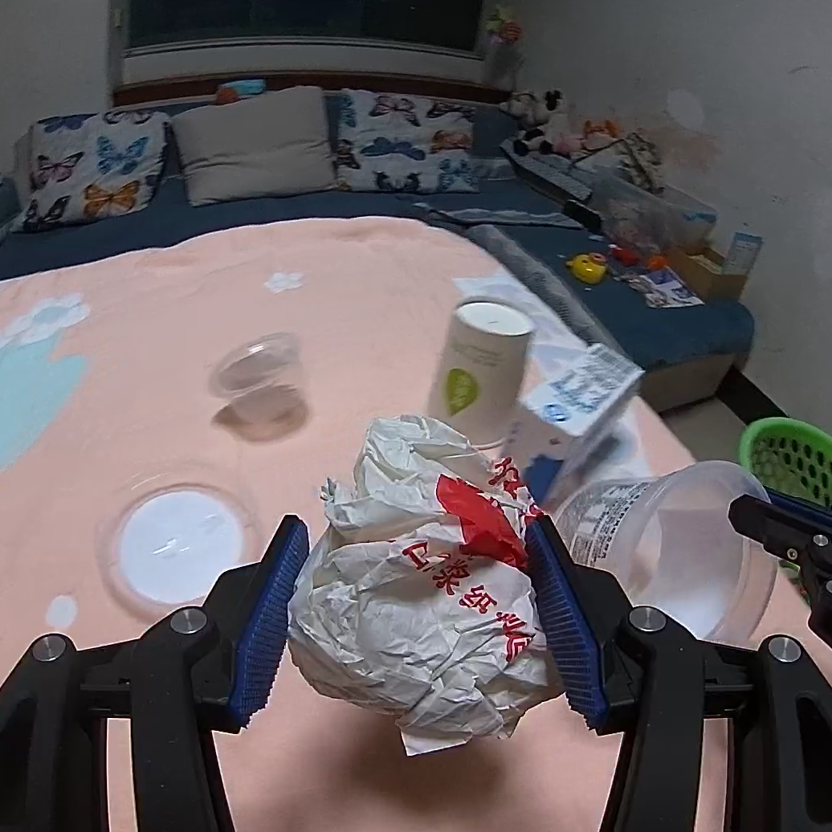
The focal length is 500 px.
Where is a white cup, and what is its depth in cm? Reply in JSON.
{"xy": [483, 357], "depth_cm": 29.3}
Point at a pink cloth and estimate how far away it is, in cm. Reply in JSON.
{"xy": [336, 813], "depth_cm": 15.0}
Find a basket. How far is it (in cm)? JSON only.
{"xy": [796, 458], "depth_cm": 47.8}
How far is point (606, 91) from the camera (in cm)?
179.6
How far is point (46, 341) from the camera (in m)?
0.365
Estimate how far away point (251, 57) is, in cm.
204.5
